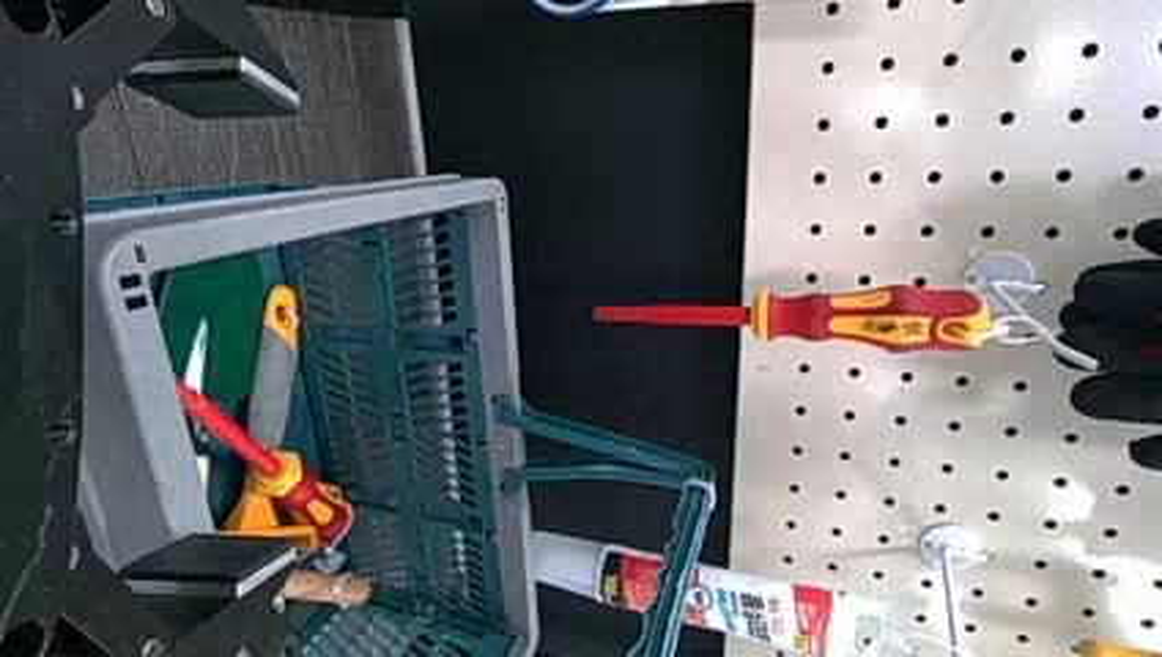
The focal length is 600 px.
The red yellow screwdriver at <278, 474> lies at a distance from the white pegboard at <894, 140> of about 382mm.
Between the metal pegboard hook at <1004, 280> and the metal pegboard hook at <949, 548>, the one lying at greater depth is the metal pegboard hook at <949, 548>.
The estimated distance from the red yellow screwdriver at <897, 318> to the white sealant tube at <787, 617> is 175mm.
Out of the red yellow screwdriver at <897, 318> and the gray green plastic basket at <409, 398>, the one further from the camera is the gray green plastic basket.
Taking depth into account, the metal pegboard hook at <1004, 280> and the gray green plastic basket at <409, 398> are 345mm apart.
